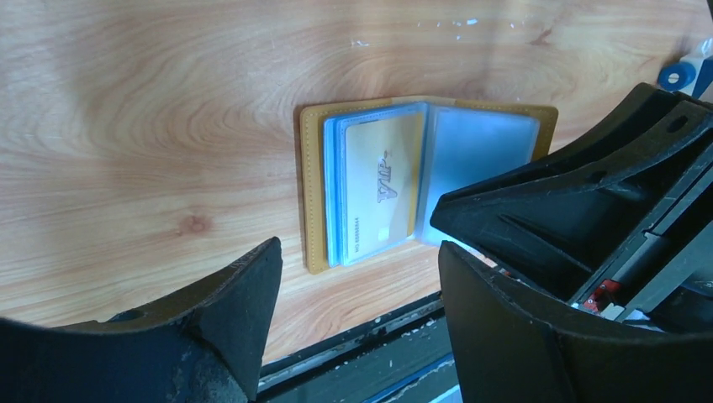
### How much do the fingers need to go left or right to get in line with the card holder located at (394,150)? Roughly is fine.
19 mm right.

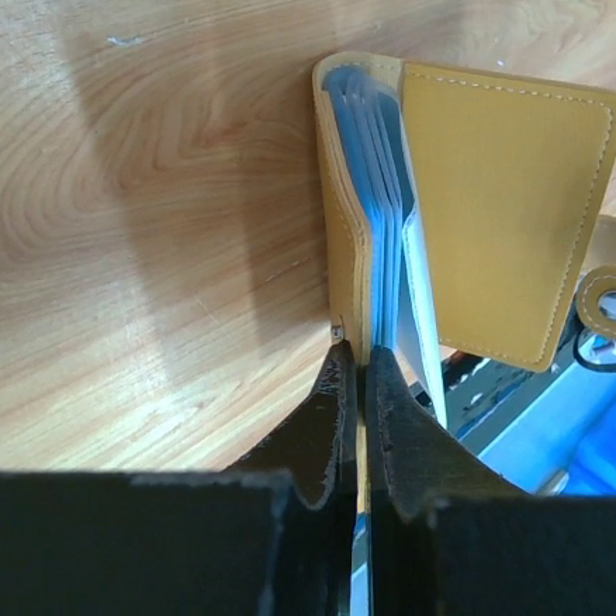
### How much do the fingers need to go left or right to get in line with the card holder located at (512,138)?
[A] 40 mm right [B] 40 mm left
A

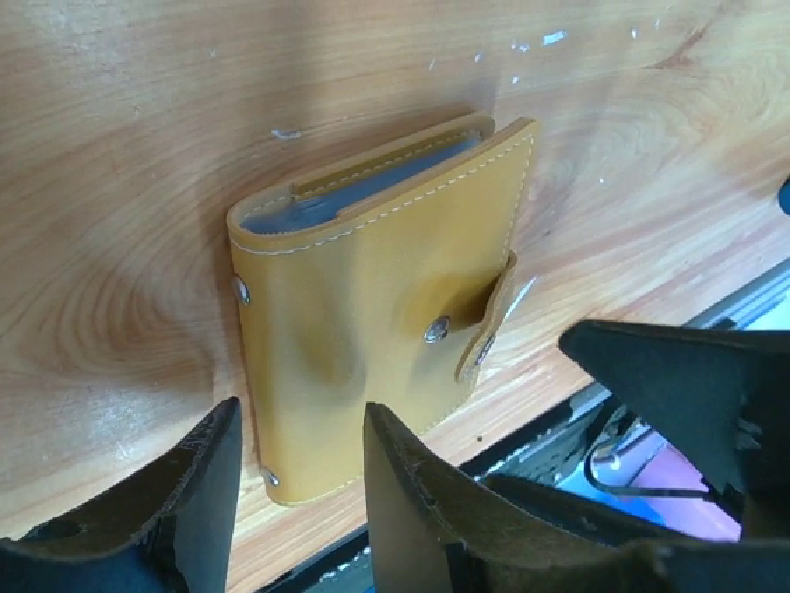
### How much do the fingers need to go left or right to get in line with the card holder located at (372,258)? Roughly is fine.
15 mm right.

